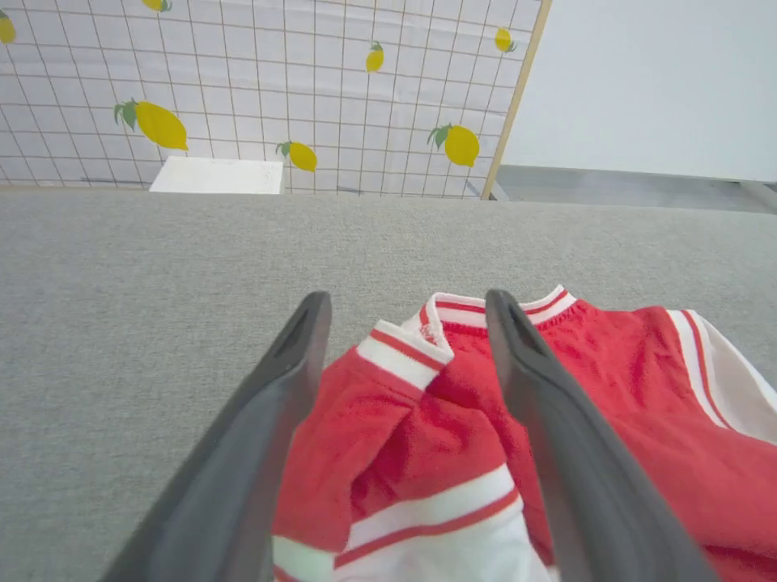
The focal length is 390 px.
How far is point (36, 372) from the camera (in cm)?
17.6
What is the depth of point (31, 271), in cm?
22.4
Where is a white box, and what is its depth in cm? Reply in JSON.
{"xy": [215, 175], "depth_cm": 74.1}
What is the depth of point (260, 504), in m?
0.063
